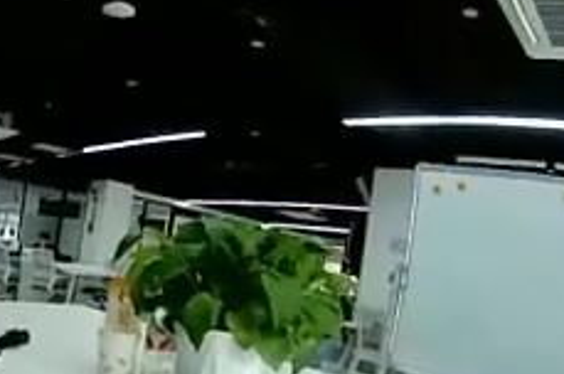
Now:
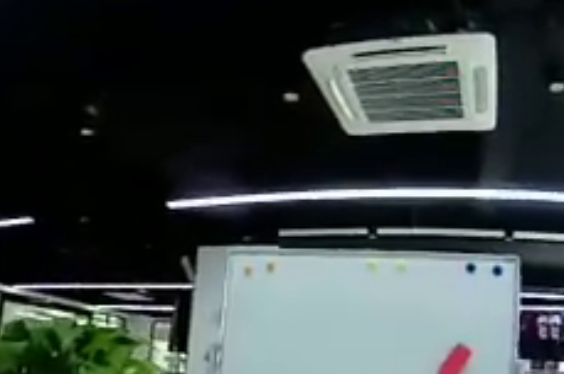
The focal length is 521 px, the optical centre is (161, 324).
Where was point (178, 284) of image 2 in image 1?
[353, 205]
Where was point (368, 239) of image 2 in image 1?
[549, 173]
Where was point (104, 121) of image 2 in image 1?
[275, 33]
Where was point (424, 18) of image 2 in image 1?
out of view
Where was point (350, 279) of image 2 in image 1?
[544, 207]
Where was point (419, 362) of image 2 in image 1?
out of view
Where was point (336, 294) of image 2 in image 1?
[529, 222]
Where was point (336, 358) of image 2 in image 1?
[525, 292]
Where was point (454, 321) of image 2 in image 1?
out of view
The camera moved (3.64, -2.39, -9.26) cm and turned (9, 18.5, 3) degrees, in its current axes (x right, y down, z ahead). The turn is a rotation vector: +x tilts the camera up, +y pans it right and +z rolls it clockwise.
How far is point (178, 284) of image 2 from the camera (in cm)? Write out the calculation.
In image 1: (353, 205)
Lens distortion: too large to triangulate
Estimated depth ~ 535.3 cm
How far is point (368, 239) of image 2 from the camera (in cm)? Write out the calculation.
In image 1: (549, 173)
Lens distortion: too large to triangulate
Estimated depth ~ 488.0 cm
